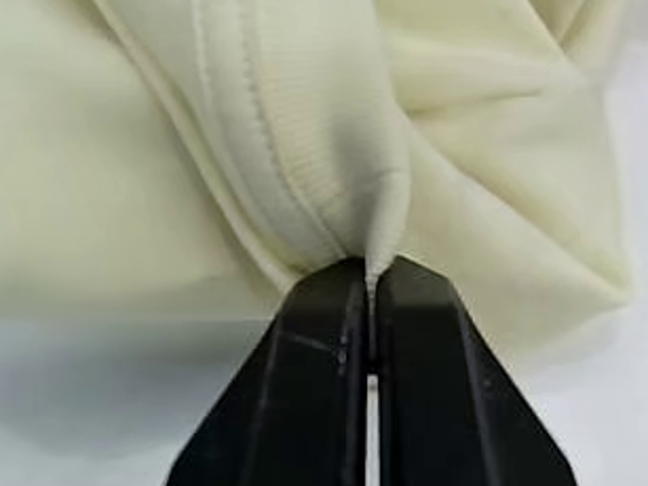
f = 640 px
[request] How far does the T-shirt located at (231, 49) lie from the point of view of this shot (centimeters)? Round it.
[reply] about 9 cm
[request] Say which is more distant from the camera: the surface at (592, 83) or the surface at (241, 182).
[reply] the surface at (592, 83)
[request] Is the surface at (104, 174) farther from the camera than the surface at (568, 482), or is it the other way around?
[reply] the surface at (104, 174)
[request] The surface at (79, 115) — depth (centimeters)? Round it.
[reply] about 10 cm
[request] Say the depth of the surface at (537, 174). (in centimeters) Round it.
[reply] about 12 cm
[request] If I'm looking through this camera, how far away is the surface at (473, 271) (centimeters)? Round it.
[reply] about 11 cm
